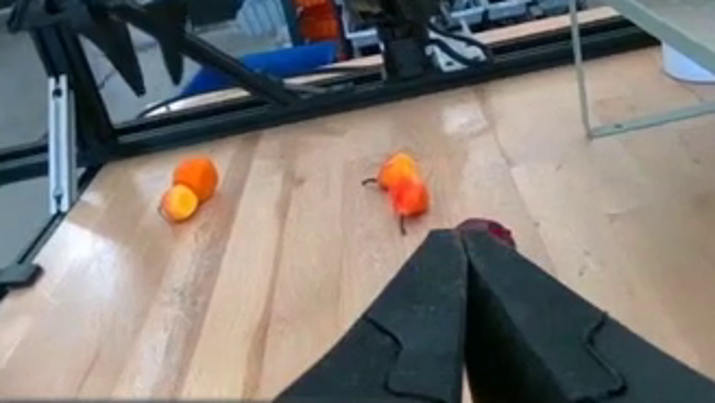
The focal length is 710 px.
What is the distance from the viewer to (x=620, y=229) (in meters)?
0.475

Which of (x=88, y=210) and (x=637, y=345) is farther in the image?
(x=88, y=210)

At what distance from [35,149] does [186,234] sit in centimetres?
34.3

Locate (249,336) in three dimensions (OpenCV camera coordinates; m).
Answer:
(-0.070, 0.087, 0.472)

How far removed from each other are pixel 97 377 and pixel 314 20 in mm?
2554

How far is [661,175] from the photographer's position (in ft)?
1.709

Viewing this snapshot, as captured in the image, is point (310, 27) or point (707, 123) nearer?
point (707, 123)

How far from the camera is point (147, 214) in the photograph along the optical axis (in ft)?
2.201

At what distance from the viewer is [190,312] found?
20.21 inches

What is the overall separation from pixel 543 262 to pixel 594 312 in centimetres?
40.1

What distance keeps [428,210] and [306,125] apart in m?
0.265

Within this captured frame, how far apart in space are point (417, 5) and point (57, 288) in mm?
435

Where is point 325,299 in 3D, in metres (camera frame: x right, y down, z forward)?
(-0.021, 0.066, 0.487)

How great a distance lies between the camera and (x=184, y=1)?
58.3cm

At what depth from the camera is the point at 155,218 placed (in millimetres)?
658

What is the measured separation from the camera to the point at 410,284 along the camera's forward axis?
0.084 m

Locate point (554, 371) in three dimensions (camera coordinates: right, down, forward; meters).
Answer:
(0.018, 0.015, 0.063)

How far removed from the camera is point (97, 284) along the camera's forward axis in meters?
0.579

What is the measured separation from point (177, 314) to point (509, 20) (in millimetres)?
2057

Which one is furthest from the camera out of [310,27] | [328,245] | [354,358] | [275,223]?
[310,27]

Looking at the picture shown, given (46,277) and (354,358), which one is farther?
(46,277)

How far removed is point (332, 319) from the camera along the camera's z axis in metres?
0.466

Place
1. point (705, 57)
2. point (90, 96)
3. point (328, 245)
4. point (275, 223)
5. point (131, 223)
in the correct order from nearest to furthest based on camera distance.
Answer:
1. point (705, 57)
2. point (328, 245)
3. point (275, 223)
4. point (131, 223)
5. point (90, 96)
